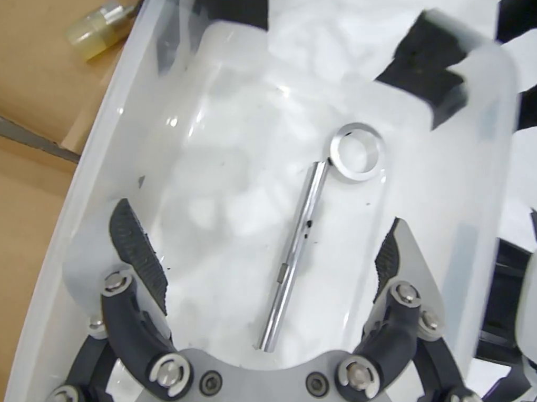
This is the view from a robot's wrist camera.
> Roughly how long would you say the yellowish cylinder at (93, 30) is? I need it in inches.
2.2
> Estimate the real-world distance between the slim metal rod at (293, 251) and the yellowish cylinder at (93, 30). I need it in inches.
8.7
